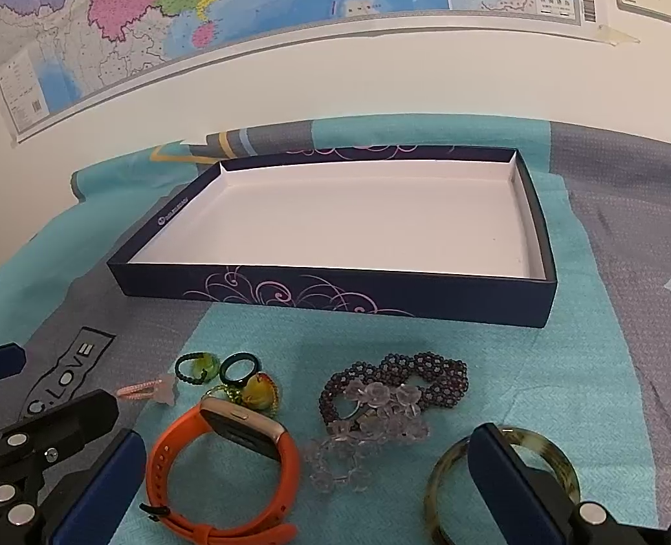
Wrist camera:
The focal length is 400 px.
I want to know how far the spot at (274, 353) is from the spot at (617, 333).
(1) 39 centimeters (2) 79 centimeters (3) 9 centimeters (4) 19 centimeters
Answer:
(4)
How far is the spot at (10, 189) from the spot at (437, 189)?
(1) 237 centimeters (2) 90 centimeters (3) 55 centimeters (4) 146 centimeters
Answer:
(2)
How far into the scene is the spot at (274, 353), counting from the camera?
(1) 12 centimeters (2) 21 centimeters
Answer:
(2)
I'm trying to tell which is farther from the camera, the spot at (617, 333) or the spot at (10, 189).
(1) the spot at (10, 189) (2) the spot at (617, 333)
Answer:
(1)
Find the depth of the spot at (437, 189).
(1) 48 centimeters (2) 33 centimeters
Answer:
(2)
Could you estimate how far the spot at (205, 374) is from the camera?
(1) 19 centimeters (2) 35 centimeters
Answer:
(1)
